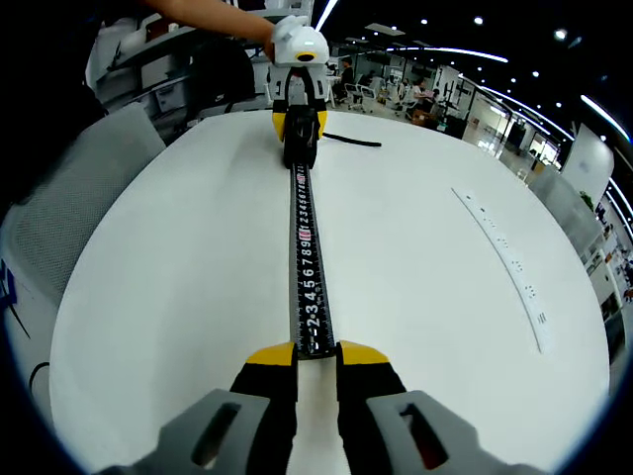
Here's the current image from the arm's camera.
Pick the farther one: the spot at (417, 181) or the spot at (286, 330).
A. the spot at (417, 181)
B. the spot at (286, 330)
A
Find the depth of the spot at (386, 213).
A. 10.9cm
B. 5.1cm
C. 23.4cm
C
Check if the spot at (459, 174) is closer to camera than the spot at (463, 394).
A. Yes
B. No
B
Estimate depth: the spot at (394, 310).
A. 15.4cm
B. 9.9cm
A
